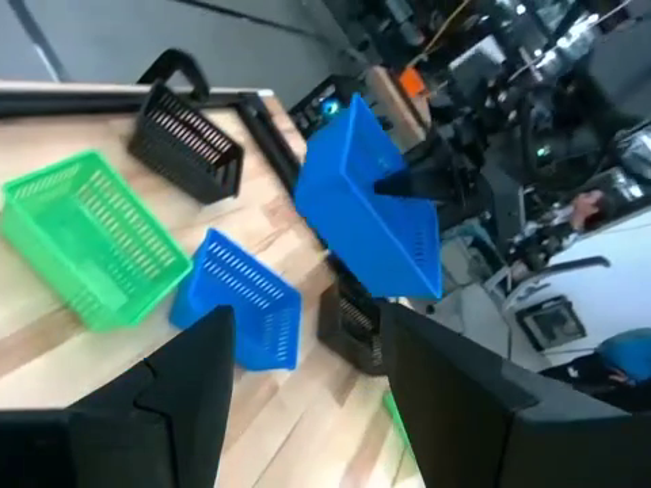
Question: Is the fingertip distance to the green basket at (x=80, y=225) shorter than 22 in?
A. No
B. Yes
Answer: B.

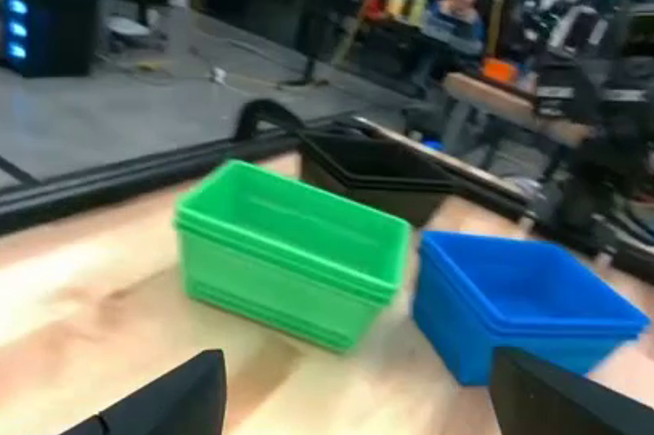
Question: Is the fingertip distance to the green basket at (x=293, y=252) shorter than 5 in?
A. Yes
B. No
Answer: B.

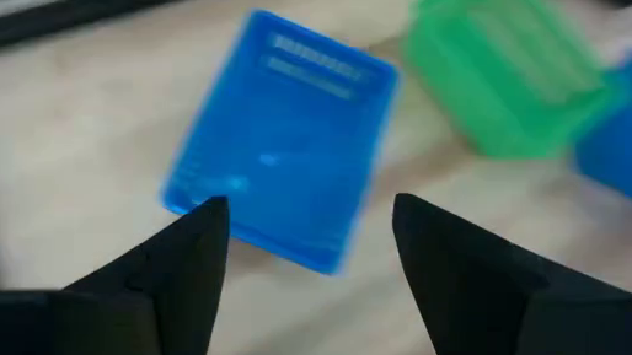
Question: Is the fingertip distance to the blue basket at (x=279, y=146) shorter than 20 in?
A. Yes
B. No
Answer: A.

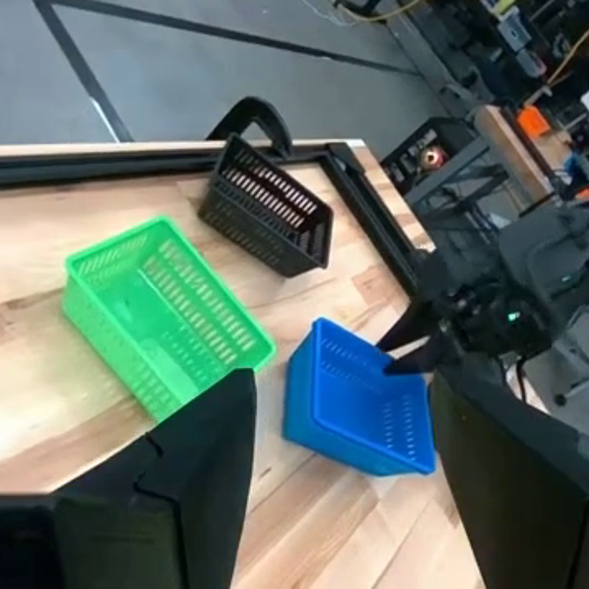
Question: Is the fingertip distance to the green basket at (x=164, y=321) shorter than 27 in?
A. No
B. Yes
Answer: B.

